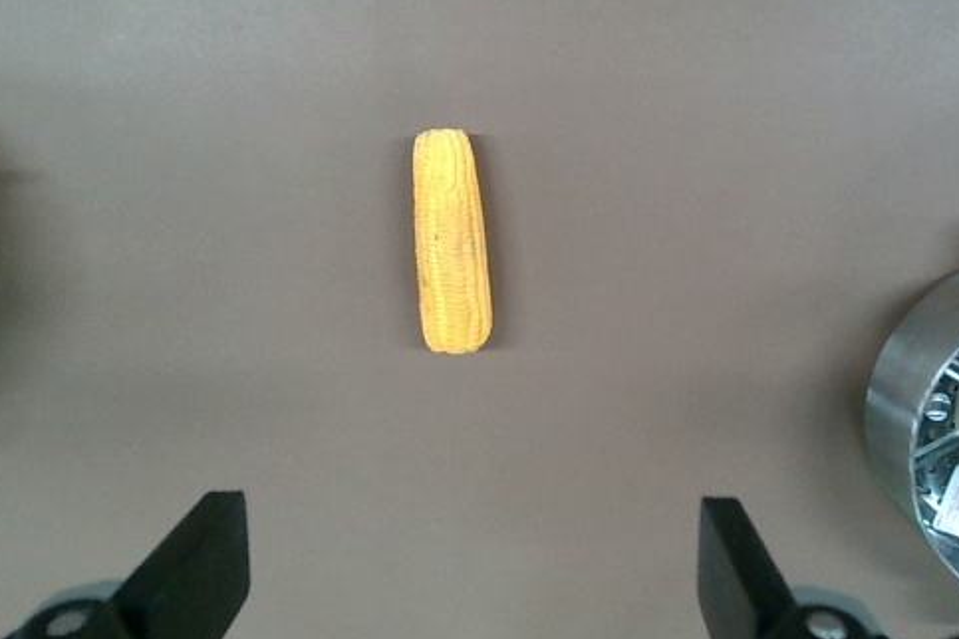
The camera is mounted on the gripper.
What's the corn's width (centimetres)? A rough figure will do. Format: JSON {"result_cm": 5}
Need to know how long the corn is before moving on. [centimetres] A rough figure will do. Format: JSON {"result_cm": 15}
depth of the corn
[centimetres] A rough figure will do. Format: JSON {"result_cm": 52}
